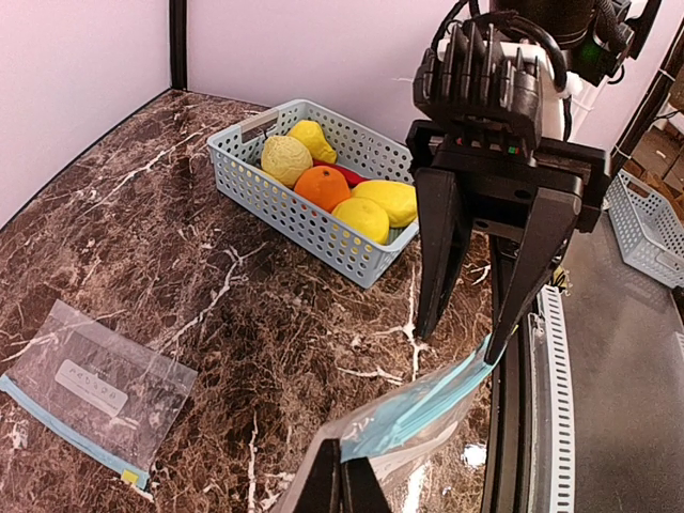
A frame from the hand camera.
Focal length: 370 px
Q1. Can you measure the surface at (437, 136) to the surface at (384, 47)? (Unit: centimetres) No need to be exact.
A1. 58 centimetres.

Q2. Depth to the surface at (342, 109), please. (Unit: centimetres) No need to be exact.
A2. 75 centimetres.

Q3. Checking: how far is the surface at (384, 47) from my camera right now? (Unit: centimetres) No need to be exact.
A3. 63 centimetres.

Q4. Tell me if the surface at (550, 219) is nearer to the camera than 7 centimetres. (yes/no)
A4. No.

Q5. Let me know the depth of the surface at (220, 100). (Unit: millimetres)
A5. 700 millimetres.

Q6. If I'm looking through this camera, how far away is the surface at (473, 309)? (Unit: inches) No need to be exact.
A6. 18 inches.

